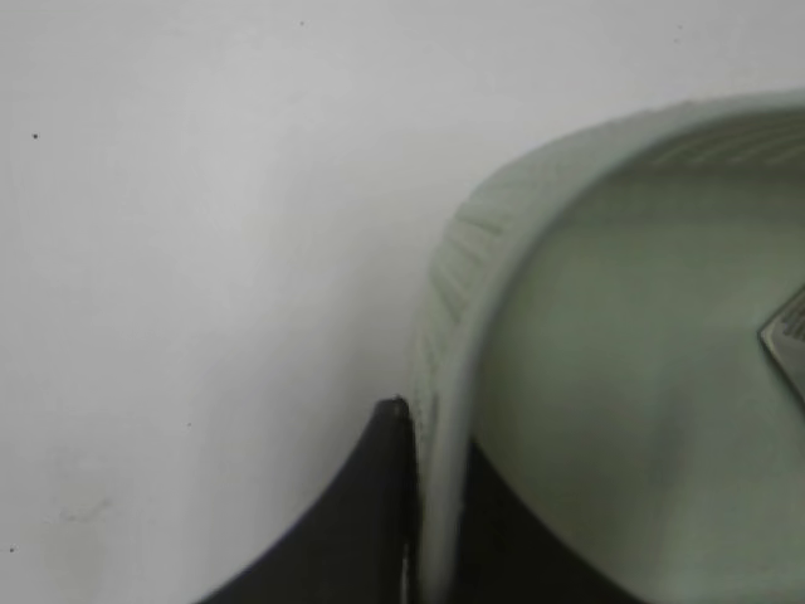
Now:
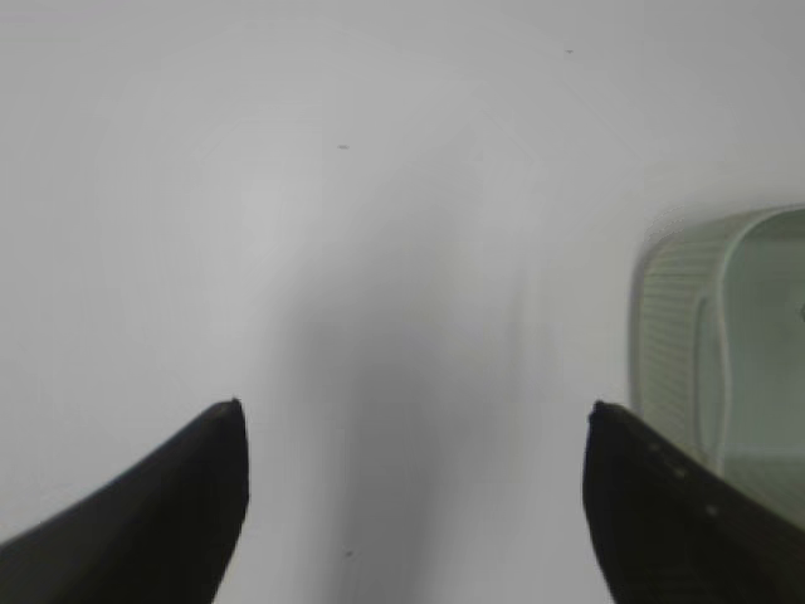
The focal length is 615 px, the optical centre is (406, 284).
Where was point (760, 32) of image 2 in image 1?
out of view
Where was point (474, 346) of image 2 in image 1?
out of view
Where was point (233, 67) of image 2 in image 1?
out of view
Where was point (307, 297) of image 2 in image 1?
out of view
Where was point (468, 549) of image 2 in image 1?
[218, 128]
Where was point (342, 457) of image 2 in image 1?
out of view
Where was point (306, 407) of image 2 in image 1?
out of view
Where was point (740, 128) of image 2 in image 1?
out of view
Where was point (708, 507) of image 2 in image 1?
on the gripper
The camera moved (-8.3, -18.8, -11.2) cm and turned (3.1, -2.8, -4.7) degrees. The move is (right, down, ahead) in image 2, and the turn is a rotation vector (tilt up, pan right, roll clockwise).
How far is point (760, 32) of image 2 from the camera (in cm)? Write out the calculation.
Same point in image 1: out of view, so can't triangulate
Estimated depth ~ 32.6 cm
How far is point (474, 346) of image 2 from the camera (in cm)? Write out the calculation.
Same point in image 1: out of view, so can't triangulate
Estimated depth ~ 32.7 cm
